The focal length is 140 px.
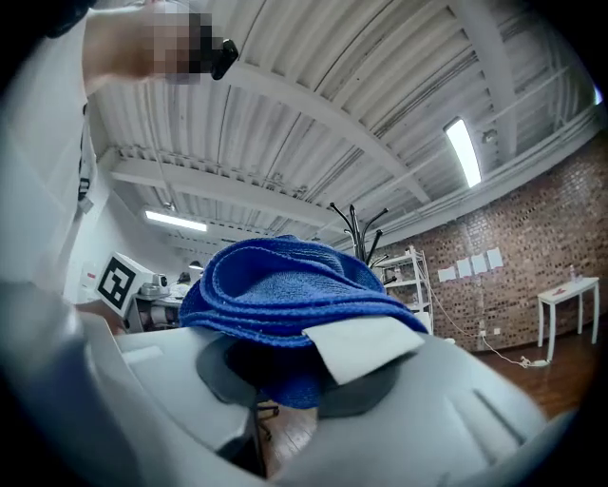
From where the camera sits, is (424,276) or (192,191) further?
(424,276)

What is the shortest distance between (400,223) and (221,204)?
3.390m

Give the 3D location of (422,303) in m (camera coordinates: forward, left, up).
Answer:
(1.576, -1.675, -0.892)

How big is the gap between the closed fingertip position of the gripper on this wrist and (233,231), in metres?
3.870

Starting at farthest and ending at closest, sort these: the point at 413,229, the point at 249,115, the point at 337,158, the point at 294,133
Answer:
1. the point at 413,229
2. the point at 337,158
3. the point at 294,133
4. the point at 249,115

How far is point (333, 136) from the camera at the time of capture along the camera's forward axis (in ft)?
4.397

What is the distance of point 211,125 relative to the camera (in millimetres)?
1119

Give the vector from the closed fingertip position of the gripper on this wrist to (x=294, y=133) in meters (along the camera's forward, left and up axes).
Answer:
(1.214, 0.090, 1.192)

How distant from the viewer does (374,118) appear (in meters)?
1.082

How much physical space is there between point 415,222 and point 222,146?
3.346m

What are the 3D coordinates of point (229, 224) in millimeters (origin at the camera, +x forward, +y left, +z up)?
(3223, 1776, 398)

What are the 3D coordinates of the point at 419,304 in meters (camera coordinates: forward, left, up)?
(1.612, -1.657, -0.917)

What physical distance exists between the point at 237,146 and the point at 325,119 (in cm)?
104.7

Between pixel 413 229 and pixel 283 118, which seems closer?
pixel 283 118

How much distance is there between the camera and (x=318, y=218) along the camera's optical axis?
2.493m

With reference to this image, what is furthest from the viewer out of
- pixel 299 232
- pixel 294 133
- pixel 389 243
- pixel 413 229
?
pixel 299 232

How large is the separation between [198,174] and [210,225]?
1.899 metres

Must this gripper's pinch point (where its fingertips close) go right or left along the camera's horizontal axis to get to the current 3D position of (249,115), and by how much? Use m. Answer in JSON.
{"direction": "left", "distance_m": 0.522}

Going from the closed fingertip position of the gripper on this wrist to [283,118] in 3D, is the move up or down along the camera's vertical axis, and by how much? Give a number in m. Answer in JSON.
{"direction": "up", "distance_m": 1.257}

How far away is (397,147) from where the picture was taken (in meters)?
1.358

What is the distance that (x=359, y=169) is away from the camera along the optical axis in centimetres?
175.9

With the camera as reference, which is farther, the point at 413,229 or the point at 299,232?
the point at 299,232

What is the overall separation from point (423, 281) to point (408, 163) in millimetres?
1801

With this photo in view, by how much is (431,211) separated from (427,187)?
1.329 ft

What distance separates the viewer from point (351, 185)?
6.799ft

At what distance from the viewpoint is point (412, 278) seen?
223.7cm

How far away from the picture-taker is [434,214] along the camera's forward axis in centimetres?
201.8
